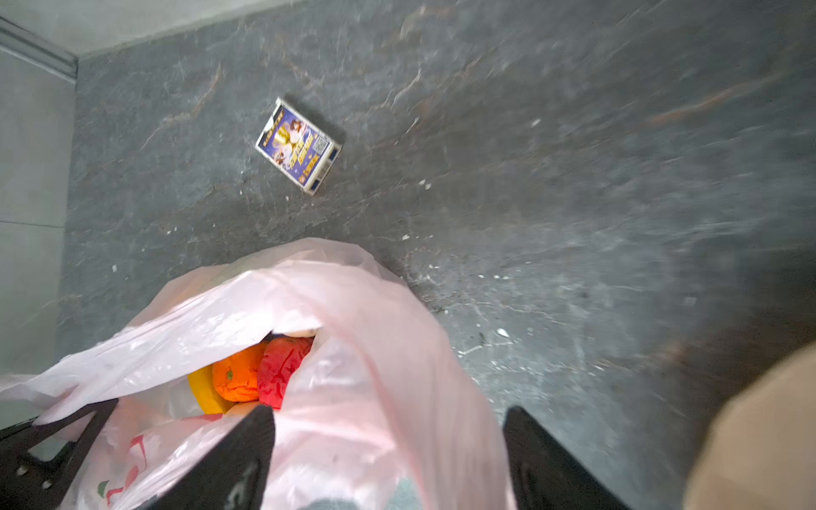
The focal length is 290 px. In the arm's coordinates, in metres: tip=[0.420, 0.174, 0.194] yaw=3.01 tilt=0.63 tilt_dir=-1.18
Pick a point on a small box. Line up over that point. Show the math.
Small box: at (293, 144)
Where the gripper would land: (454, 326)
Gap right in the image: about -0.169 m
Gap up in the image: about 0.180 m
Image right, in the arm's axes = (cos(yaw), sin(yaw)) = (cos(3.01), sin(3.01)) = (-0.991, 0.131)
Image up, in the arm's axes = (-sin(yaw), cos(yaw)) = (-0.131, -0.991)
Move = gap right * image right + gap up * image up = -0.169 * (-0.991, 0.131) + 0.180 * (-0.131, -0.991) = (0.144, -0.201) m
Target = tip + move = (0.420, 0.174) + (0.144, -0.201) = (0.564, -0.027) m
Distance to move = sqrt(0.144^2 + (-0.201)^2) = 0.247 m
Lined up to begin with (within 0.02 m)? 0.247 >= 0.02, so no
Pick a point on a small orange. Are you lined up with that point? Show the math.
Small orange: at (233, 388)
Where the gripper would land: (454, 326)
Gap right in the image: about -0.225 m
Gap up in the image: about -0.066 m
Image right, in the arm's axes = (cos(yaw), sin(yaw)) = (cos(3.01), sin(3.01)) = (-0.991, 0.131)
Image up, in the arm's axes = (-sin(yaw), cos(yaw)) = (-0.131, -0.991)
Move = gap right * image right + gap up * image up = -0.225 * (-0.991, 0.131) + (-0.066) * (-0.131, -0.991) = (0.232, 0.036) m
Target = tip + move = (0.420, 0.174) + (0.232, 0.036) = (0.652, 0.210) m
Distance to move = sqrt(0.232^2 + 0.036^2) = 0.235 m
Lined up (within 0.02 m)? 0.235 >= 0.02, so no
